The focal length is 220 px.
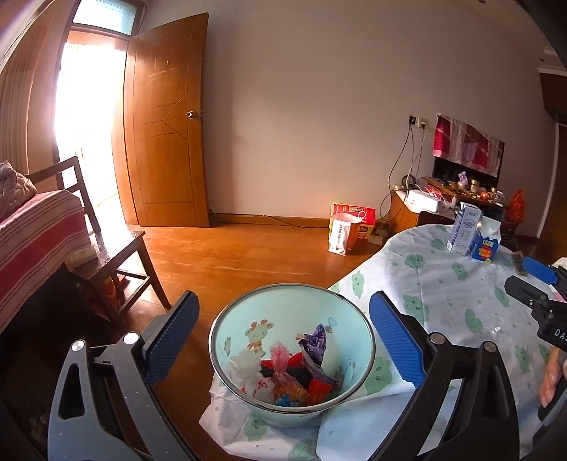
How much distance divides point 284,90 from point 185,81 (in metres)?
0.78

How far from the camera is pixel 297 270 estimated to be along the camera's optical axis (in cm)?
138.0

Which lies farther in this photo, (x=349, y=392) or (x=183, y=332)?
(x=349, y=392)

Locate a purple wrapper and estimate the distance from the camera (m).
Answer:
(313, 344), 0.337 m

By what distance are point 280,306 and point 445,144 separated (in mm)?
1791

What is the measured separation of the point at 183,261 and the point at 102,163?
246.5 centimetres

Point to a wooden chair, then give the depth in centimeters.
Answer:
[116,248], 71.8 centimeters

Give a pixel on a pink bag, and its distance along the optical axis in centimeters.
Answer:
[280, 357], 31.8 centimeters

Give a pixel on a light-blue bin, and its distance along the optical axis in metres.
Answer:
(226, 329), 0.294 metres

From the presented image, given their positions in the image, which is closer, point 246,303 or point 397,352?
point 397,352

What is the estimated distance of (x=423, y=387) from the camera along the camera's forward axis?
4.4 cm

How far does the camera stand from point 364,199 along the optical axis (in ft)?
5.84

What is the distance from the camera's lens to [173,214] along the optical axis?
5.859ft

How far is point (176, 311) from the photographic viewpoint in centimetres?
8.9

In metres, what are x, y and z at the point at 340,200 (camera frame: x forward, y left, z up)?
(1.808, -0.483, 0.276)

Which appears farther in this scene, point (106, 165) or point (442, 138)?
point (106, 165)

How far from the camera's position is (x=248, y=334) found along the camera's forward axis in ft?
1.18

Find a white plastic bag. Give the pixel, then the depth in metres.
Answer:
[253,376], 0.278 metres

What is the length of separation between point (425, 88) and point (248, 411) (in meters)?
2.23

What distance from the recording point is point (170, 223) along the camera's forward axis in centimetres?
182.8

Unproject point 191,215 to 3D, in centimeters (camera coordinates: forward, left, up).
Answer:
(178.8, 81.0, 15.6)

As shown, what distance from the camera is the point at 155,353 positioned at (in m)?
0.07
